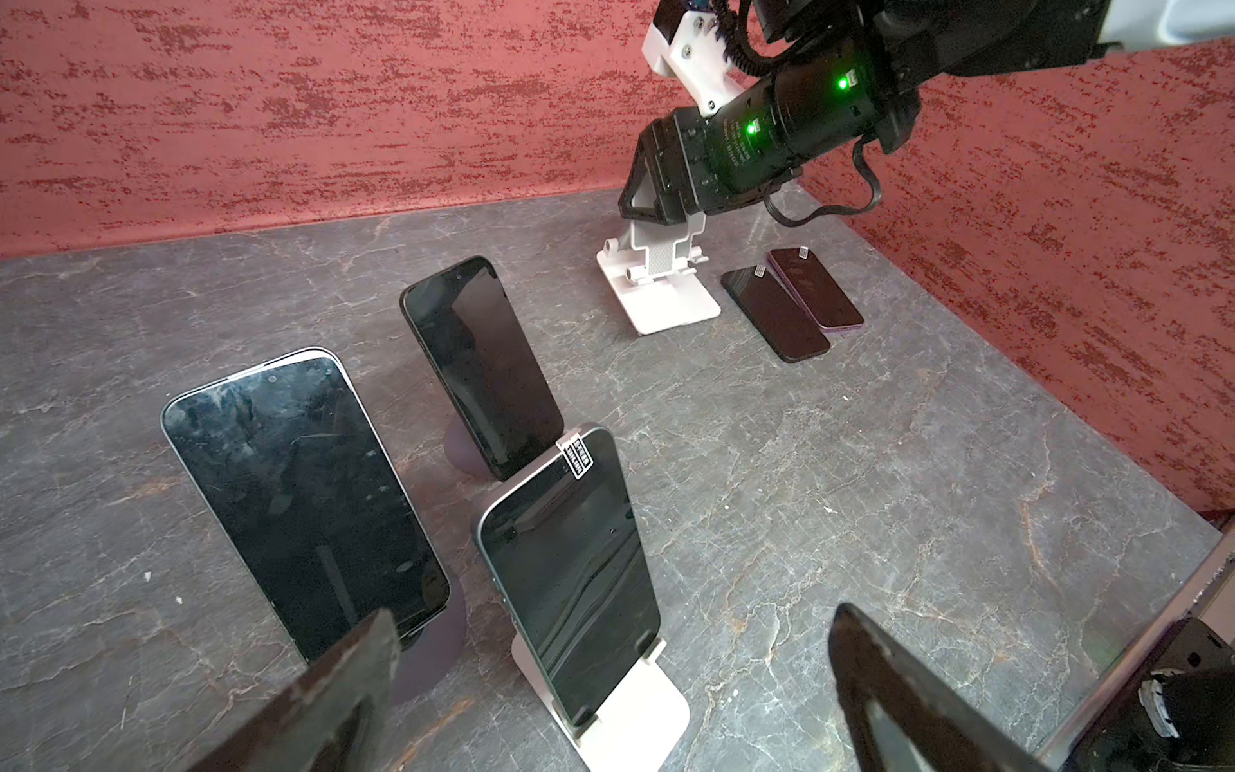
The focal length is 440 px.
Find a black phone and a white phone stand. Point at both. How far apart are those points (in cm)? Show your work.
Black phone: at (774, 312), depth ≈ 53.6 cm
White phone stand: at (637, 727), depth ≈ 26.8 cm
Offset in the image plane ≈ 33.5 cm
Depth offset = 53.6 − 26.8 = 26.8 cm
Straight-line distance = √(offset in the image plane² + depth offset²) = √(33.5² + 26.8²) = 42.9 cm
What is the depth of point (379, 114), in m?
0.501
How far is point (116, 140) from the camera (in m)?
0.422
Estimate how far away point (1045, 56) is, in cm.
18.0
